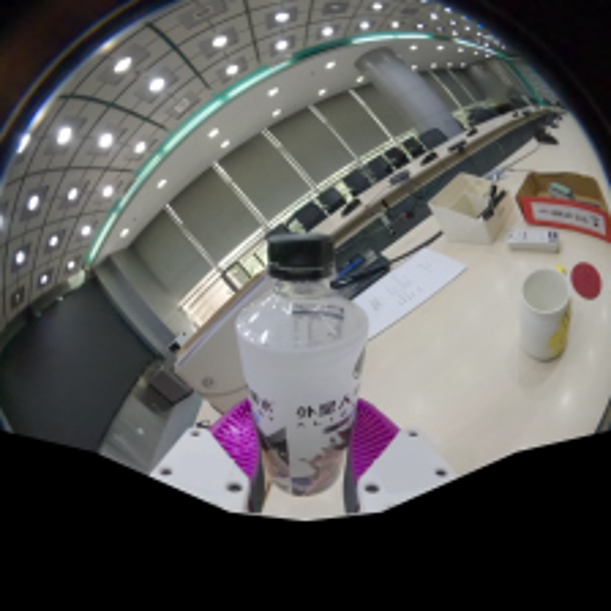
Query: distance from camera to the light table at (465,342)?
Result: About 30.6 centimeters
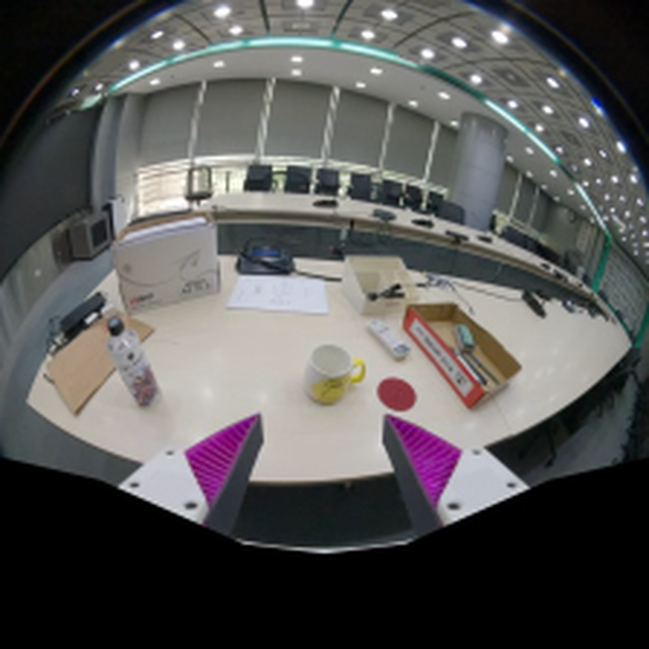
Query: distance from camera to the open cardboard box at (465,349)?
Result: About 66.4 centimeters
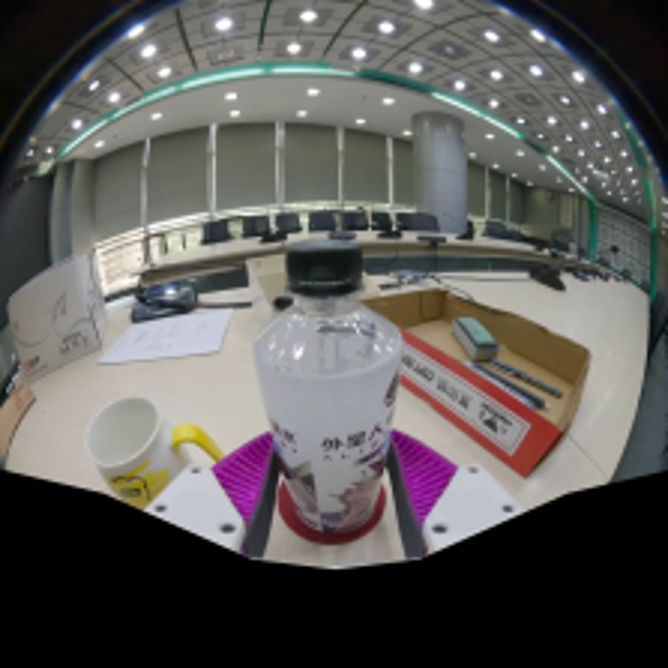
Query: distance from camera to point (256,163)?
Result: About 412.4 centimeters
